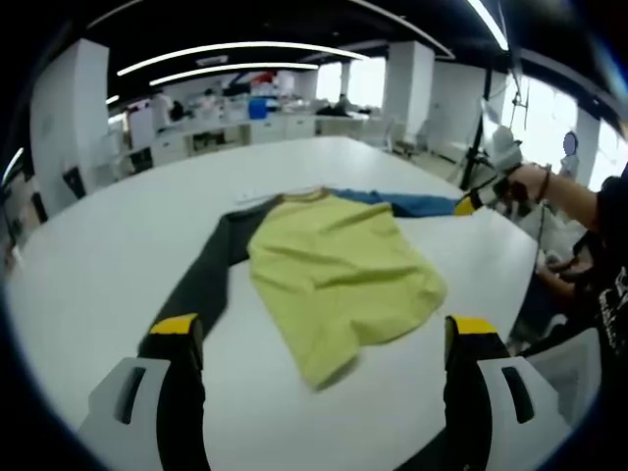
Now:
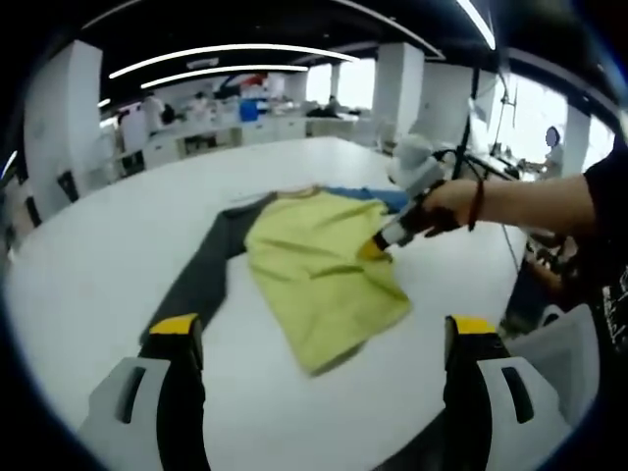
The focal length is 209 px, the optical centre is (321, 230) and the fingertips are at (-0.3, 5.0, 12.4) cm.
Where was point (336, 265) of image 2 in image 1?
[342, 273]
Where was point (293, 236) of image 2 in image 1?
[299, 243]
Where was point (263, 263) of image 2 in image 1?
[266, 271]
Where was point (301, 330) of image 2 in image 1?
[304, 342]
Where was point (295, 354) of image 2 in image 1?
[298, 364]
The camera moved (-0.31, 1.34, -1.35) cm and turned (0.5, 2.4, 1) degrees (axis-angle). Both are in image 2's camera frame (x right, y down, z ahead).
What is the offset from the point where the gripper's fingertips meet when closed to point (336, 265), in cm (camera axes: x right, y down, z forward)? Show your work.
Match in image 1: (342, 273)
Lens distortion: small
With the camera's turn undone = (342, 273) rotated by (-0.5, -2.4, -1) degrees = (334, 274)
Parallax in y = 274 - 265 = 9 px, too small to triangulate
Estimated depth ≈ 31.8 cm
Right of the camera = (x - centre x) × depth / focal length = (336 - 321) × 31.8 / 209 = 2.3 cm
Down from the camera = (y - centre y) × depth / focal length = (265 - 230) × 31.8 / 209 = 5.3 cm
From the fingertips = (right, down, depth) - fingertips = (2.3, 5.3, 31.8) - (-0.3, 5.0, 12.4) = (2.6, 0.3, 19.4) cm
Between the fingers? no
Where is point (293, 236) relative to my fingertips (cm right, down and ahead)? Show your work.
Match in image 1: (299, 243)
Lens distortion: small
With the camera's turn undone = (299, 243) rotated by (-0.5, -2.4, -1) degrees = (290, 245)
Parallax in y = 245 - 236 = 9 px, too small to triangulate
Estimated depth ≈ 37.3 cm
Right of the camera ≈ -4.9 cm
Down from the camera ≈ 1.2 cm
From the fingertips = (right, down, depth) - fingertips = (-4.9, 1.2, 37.3) - (-0.3, 5.0, 12.4) = (-4.6, -3.8, 24.9) cm
Between the fingers? no
